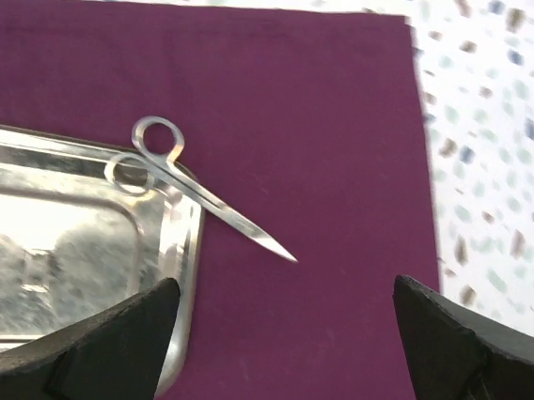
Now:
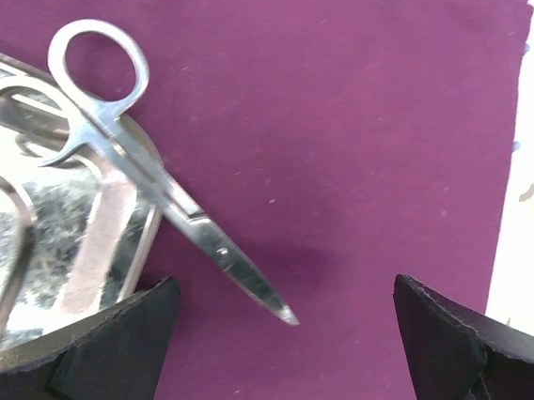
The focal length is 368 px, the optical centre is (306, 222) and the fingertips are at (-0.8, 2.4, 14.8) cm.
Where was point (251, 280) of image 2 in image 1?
[266, 240]
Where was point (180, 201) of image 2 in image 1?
[212, 200]
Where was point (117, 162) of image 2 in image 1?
[176, 187]
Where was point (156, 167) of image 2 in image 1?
[196, 184]
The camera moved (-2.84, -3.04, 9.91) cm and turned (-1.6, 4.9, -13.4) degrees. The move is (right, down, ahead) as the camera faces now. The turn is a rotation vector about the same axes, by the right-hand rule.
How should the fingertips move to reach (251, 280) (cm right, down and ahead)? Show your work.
Same point in image 1: (266, 240)
Lens distortion: small
Corrected for the turn = (266, 240) rotated by (1.6, -4.9, 13.4) degrees = (232, 216)
Shift in y = 216 - 280 = -64 px
Pixels from centre = 216 - 222 = -6 px
Depth = (focal length · move down - pixels from centre · move ahead) / shift = (368 · (-3.04) - (-6) · 9.91) / (-64) = (-1118.72 - (-59.46)) / (-64) = -1059.26 / (-64) = 16.6 cm
Right of the camera = (x - centre x) · depth / focal length = (251 - 306) · 16.6 / 368 = -2.5 cm
Down from the camera = (y - centre y) · depth / focal length = (280 - 222) · 16.6 / 368 = 2.6 cm
From the fingertips = (right, down, depth) - fingertips = (-2.5, 2.6, 16.6) - (-0.8, 2.4, 14.8) = (-1.7, 0.2, 1.8) cm
Is that point where the fingertips would close? maybe
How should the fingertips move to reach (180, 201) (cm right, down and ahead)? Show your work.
Same point in image 1: (212, 200)
Lens distortion: small
Corrected for the turn = (212, 200) rotated by (1.6, -4.9, 13.4) degrees = (187, 164)
Shift in y = 164 - 201 = -37 px
Pixels from centre = 164 - 222 = -58 px
Depth = (focal length · move down - pixels from centre · move ahead) / shift = (368 · (-3.04) - (-58) · 9.91) / (-37) = (-1118.72 - (-574.78)) / (-37) = -543.94 / (-37) = 14.7 cm
Right of the camera = (x - centre x) · depth / focal length = (180 - 306) · 14.7 / 368 = -5.0 cm
Down from the camera = (y - centre y) · depth / focal length = (201 - 222) · 14.7 / 368 = -0.8 cm
From the fingertips = (right, down, depth) - fingertips = (-5.0, -0.8, 14.7) - (-0.8, 2.4, 14.8) = (-4.2, -3.2, -0.1) cm
Is that point where the fingertips would close? no
